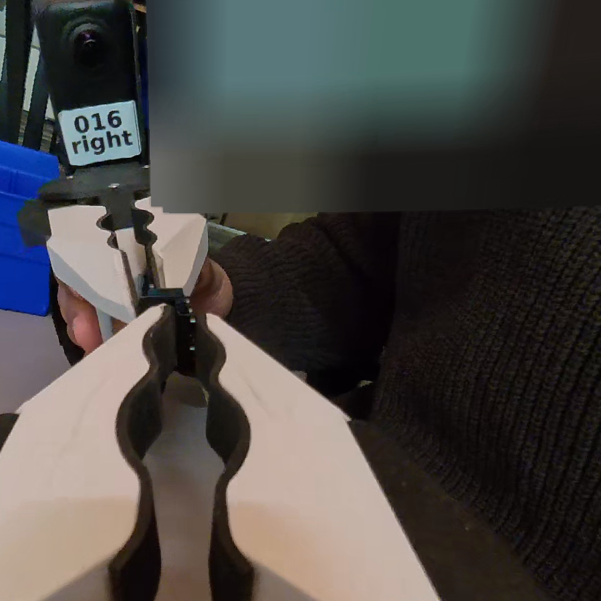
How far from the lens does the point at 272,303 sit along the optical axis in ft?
1.286

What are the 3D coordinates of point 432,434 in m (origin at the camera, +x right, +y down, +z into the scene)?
(0.065, 0.072, 0.292)

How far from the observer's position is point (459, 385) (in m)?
0.272

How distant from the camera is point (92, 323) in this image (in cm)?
23.9

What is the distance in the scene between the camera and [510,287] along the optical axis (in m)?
0.257

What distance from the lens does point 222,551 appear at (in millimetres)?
69

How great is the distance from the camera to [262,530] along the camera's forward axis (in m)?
0.071

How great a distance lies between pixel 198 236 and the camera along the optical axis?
20.3 centimetres

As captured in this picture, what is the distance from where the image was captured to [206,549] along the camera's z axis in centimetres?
27.4

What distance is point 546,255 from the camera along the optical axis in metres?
0.245
